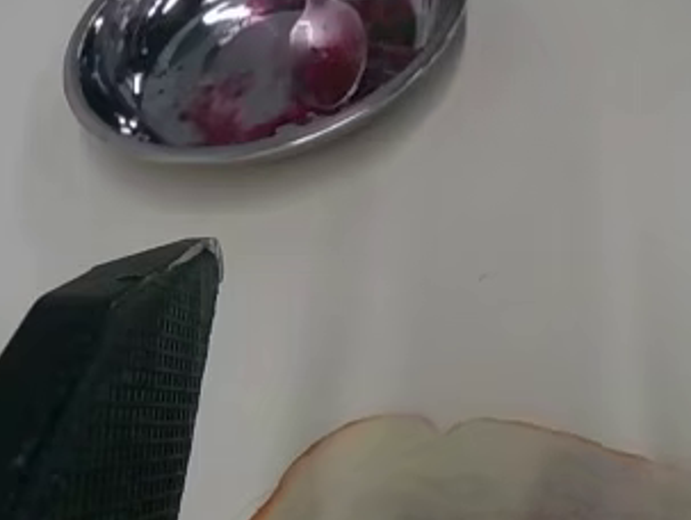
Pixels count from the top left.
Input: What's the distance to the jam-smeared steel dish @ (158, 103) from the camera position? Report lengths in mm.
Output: about 316 mm
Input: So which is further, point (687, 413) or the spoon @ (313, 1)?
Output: the spoon @ (313, 1)
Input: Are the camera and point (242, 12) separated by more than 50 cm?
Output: no
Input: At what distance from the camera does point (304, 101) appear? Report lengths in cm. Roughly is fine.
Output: about 30 cm
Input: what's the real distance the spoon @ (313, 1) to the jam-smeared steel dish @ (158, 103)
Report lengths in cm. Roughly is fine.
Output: about 7 cm
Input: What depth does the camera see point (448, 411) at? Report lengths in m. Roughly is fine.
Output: about 0.22 m
